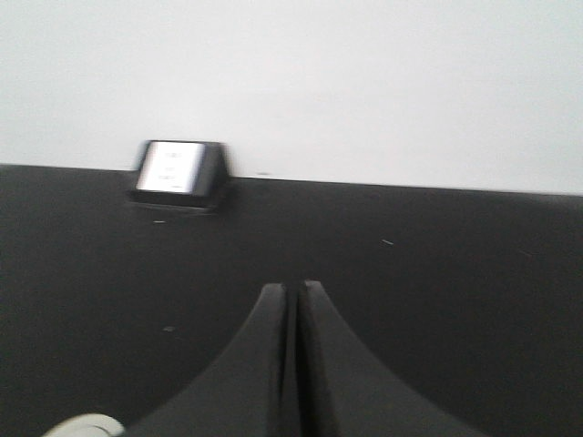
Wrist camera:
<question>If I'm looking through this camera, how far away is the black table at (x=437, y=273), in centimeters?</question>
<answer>53.8 cm</answer>
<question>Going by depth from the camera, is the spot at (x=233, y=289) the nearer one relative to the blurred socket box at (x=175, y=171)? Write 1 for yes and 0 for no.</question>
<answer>1</answer>
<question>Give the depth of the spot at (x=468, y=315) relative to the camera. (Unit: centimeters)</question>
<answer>48.5 cm</answer>
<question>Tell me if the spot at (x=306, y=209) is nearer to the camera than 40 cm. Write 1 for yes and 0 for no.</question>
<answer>0</answer>
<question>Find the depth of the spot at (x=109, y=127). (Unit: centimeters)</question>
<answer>79.7 cm</answer>
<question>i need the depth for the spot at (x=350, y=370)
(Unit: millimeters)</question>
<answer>78 mm</answer>
